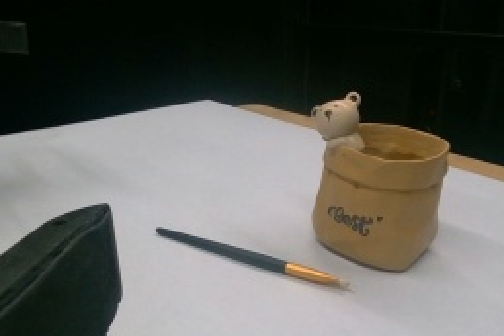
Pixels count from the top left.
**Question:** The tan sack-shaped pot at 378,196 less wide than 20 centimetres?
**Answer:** Yep

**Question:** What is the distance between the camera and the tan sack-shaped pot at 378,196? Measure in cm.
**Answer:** 25.2

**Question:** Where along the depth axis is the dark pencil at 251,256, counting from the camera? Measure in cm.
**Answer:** 27.9

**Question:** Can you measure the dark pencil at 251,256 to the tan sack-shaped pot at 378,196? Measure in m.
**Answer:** 0.092

